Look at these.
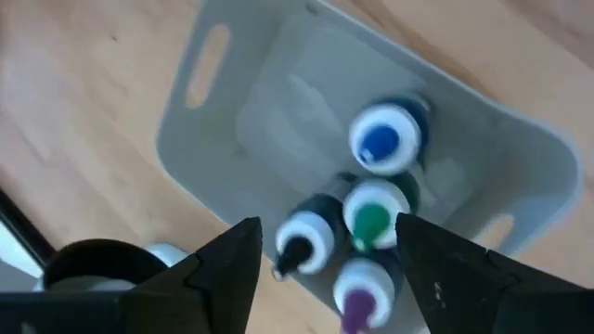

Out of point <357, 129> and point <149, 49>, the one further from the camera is point <149, 49>.
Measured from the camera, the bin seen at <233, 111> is 10.1 inches away.
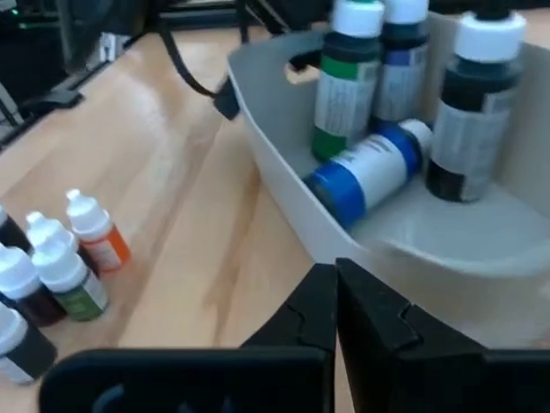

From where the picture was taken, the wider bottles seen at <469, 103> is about 7.0 inches away.
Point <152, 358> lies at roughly 1.4 inches from the camera.
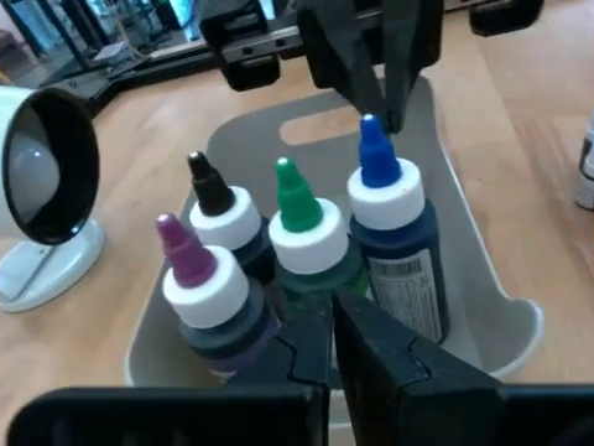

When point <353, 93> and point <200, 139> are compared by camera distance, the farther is point <200, 139>.
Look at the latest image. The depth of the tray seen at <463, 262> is 8.1 inches.
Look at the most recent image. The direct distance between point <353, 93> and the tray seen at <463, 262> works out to 4.0 inches.
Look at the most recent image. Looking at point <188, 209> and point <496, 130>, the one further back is point <496, 130>.
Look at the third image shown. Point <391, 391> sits 2.5 inches from the camera.
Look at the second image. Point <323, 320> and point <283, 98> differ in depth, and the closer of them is point <323, 320>.
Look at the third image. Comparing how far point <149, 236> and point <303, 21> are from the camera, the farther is point <149, 236>.
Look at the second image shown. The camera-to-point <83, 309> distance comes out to 7.0 inches.
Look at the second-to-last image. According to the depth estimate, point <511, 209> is 7.9 inches from the camera.
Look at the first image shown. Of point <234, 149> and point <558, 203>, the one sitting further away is point <234, 149>.
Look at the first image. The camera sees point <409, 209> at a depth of 5.4 inches.
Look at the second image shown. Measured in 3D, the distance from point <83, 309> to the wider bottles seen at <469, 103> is 8.3 inches.
